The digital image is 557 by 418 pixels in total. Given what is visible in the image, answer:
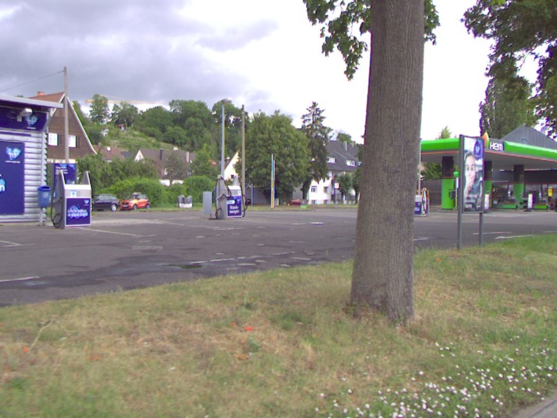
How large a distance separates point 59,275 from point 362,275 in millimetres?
4892

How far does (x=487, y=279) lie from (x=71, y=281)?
19.8 feet

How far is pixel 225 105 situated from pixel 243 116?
78.5 ft

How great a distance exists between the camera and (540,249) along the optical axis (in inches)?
510

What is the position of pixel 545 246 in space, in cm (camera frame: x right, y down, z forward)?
(571, 77, 1331)

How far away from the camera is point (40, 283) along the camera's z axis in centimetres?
765

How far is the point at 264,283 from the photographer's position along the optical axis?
7.01m

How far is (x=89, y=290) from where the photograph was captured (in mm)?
7258

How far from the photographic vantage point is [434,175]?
82068mm

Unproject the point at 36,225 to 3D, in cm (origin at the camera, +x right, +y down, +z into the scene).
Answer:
(-830, 54, 1865)

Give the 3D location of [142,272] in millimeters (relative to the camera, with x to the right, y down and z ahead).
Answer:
(-2176, 972, 8880)

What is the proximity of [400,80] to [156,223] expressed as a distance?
1584cm

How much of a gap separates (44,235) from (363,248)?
1161cm

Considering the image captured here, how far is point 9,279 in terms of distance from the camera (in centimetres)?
798

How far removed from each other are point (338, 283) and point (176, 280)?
265 centimetres

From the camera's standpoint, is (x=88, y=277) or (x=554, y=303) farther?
(x=88, y=277)

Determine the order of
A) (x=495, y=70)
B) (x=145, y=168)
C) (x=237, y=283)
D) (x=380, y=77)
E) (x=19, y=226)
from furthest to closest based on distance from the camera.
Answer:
(x=145, y=168), (x=19, y=226), (x=495, y=70), (x=237, y=283), (x=380, y=77)

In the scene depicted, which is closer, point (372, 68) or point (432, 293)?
point (372, 68)

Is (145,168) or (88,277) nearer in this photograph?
(88,277)

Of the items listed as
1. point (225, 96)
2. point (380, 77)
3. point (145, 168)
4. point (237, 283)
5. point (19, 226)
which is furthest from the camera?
point (145, 168)

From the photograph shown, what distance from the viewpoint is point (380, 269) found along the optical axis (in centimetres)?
571

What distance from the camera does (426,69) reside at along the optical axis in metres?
5.72

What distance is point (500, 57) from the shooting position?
13183 millimetres
